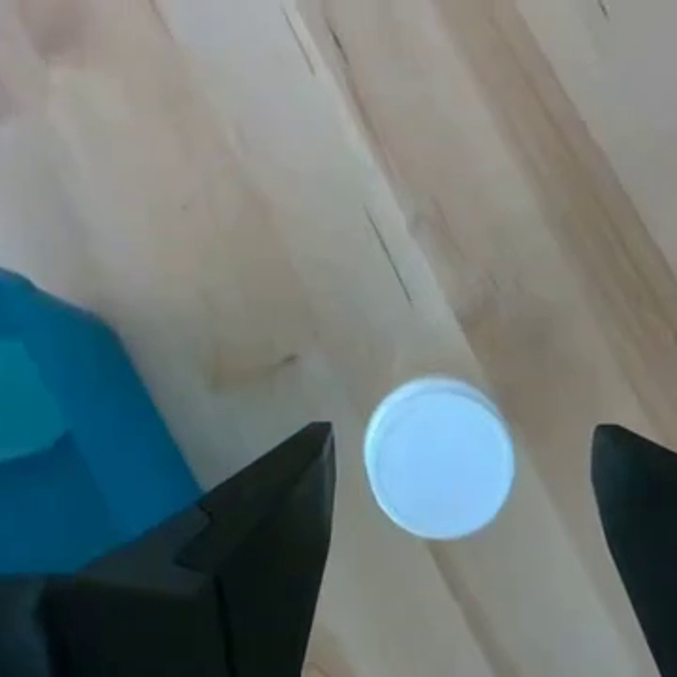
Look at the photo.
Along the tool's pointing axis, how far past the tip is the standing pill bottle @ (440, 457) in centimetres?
3.2cm.
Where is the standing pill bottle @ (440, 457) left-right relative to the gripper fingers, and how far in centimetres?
Left by 0.3cm.
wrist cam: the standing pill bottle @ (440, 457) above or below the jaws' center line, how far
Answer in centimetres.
Down by 2.1cm.
